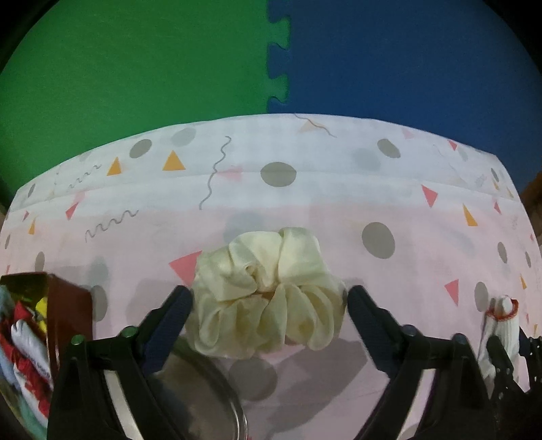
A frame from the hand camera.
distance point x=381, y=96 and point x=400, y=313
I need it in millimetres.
Roughly 253 mm.
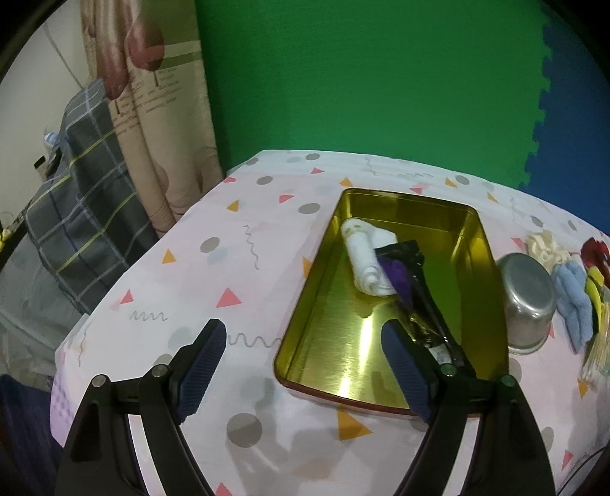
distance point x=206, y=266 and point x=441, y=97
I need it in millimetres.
Roughly 486 mm.
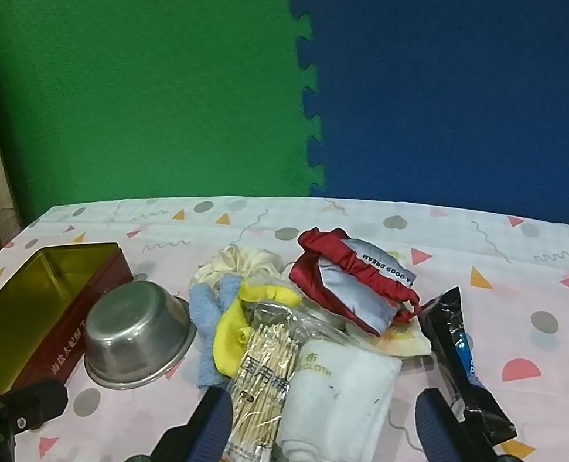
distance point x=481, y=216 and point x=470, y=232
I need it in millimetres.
Roughly 48 mm.
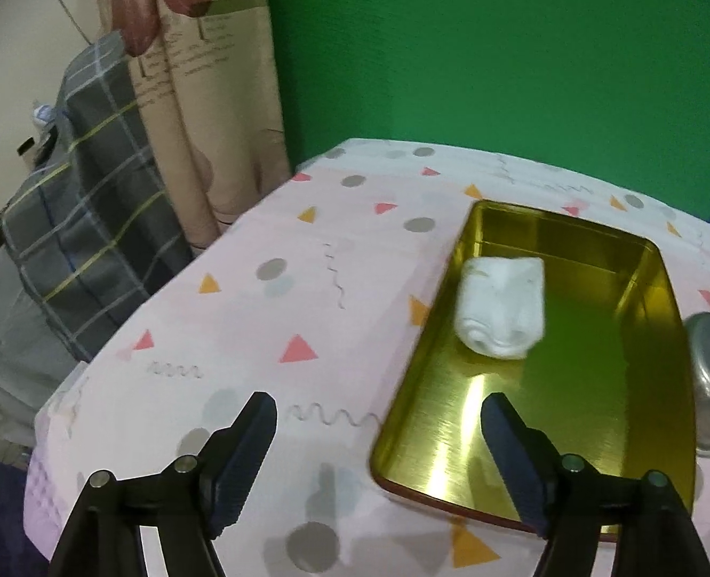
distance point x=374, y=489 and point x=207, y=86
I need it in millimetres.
Roughly 464 mm.
